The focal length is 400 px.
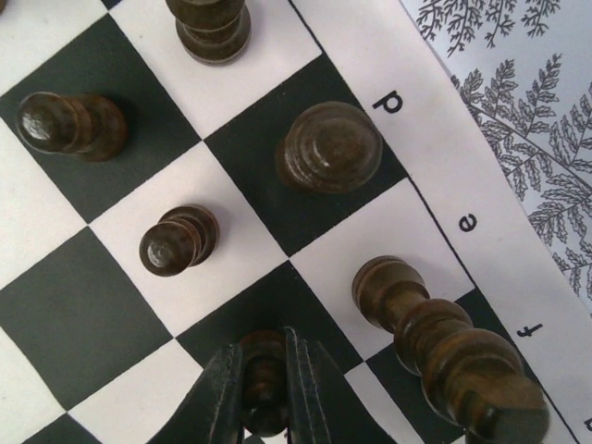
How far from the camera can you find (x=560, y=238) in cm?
11.3

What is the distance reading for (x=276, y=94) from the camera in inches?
3.85

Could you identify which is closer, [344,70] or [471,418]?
[471,418]

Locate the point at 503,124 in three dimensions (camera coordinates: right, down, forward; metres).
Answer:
(0.053, -0.025, 0.107)

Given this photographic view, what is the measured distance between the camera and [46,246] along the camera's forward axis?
3.83 inches

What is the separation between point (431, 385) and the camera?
0.215ft

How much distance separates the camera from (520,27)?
0.10 m

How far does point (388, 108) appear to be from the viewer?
3.98 inches

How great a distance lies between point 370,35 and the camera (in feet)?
0.32

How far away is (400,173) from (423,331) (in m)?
0.04

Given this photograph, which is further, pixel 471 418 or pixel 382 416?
pixel 382 416

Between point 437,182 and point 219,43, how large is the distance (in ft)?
0.21

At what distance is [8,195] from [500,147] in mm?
127

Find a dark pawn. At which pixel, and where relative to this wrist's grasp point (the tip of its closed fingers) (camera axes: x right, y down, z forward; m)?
(265, 365), offset (-0.001, -0.004, -0.010)

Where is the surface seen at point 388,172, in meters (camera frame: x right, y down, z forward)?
(0.023, -0.013, 0.103)

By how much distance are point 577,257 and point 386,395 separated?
0.07 metres

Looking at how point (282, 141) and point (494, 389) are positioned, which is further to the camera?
point (282, 141)

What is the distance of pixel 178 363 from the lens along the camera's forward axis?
105 mm
